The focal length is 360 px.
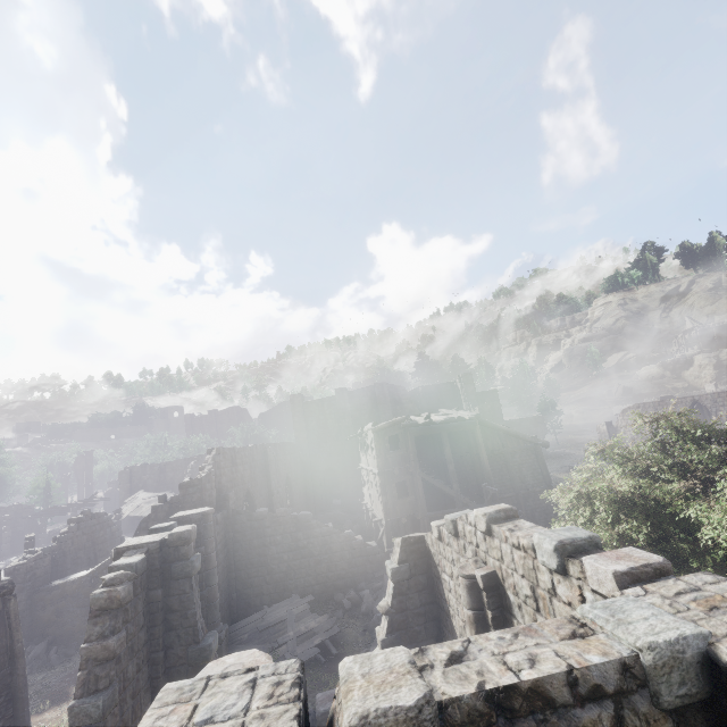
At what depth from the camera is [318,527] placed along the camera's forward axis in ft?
67.9

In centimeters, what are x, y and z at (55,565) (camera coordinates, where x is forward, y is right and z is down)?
(2053, -1742, 1139)

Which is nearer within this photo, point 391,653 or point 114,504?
point 391,653

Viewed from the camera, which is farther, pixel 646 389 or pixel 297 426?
pixel 646 389

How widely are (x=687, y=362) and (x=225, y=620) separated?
84.8m

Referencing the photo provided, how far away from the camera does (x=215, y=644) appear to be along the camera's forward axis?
1140cm

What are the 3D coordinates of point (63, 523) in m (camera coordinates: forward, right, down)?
(53.75, -44.43, 23.60)

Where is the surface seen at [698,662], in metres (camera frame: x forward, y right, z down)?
(3.03, 2.78, 2.49)

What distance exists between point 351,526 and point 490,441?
14932mm

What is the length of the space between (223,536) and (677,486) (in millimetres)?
19308

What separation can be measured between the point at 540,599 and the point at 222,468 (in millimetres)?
19064

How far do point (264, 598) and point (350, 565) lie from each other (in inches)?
191

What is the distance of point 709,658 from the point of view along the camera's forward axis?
3047 millimetres

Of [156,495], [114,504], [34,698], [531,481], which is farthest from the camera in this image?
[114,504]

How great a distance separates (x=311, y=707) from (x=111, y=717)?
667cm

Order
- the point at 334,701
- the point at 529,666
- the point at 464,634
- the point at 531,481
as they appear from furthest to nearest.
the point at 531,481 → the point at 464,634 → the point at 334,701 → the point at 529,666

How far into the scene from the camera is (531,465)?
25609 mm

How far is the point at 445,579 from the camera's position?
35.6 feet

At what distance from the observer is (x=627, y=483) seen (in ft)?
32.5

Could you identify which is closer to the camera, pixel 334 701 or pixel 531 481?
pixel 334 701

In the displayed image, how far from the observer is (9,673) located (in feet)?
36.0

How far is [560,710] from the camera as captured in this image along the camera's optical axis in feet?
9.46

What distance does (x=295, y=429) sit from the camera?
126ft
